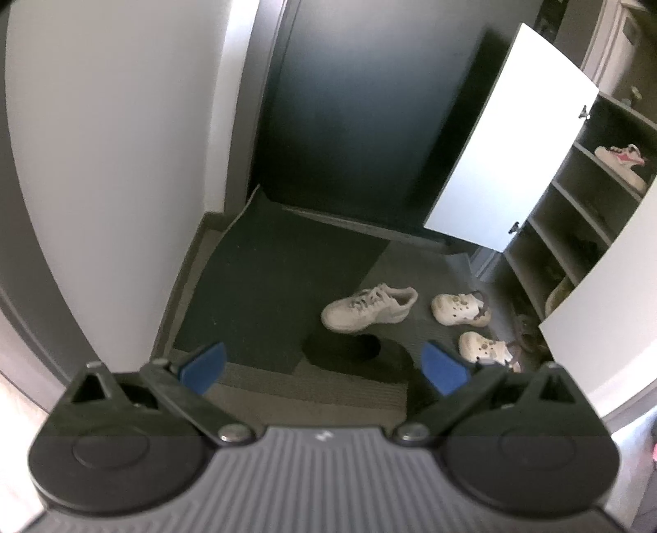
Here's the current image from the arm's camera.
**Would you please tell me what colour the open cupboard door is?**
White

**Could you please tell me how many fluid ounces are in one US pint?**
16 US fluid ounces

**Need to know the nearer one: the point at (371, 201) or the point at (240, 222).**
The point at (240, 222).

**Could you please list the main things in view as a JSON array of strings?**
["shoes", "floor mat", "dark door", "shoe cupboard", "wall", "gripper"]

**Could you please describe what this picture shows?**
A gripper faces an entryway with several shoes on the floor, a dark door, and an open cupboard with shoes on its shelves.

